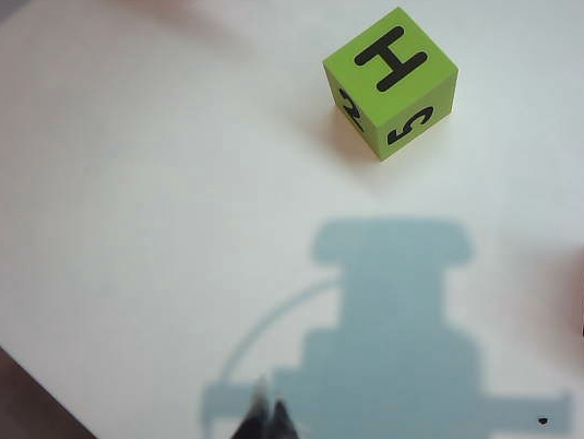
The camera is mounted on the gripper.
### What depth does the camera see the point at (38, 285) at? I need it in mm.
That's 329 millimeters.

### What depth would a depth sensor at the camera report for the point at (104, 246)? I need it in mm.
Close to 326 millimeters.

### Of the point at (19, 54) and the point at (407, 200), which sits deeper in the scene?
The point at (19, 54), it's more distant.

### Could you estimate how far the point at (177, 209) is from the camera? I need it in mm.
Close to 321 millimeters.

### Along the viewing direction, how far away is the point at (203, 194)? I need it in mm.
Around 320 millimeters.

